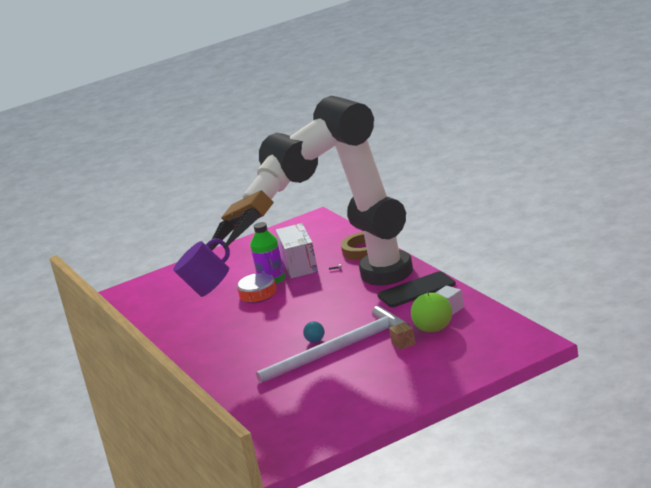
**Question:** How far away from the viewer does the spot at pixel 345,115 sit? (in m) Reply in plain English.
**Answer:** It's about 2.85 metres away.

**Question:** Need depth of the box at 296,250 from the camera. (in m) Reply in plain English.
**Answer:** The box at 296,250 sits about 3.13 metres away.

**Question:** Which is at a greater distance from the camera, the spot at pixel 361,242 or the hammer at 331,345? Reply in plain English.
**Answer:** It would be the spot at pixel 361,242.

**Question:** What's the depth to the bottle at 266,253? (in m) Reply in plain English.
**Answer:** It's about 3.11 metres away.

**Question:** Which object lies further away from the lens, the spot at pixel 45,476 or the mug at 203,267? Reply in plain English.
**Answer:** The farther one is the spot at pixel 45,476.

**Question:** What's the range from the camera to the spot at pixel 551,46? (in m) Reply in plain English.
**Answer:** 6.47 metres.

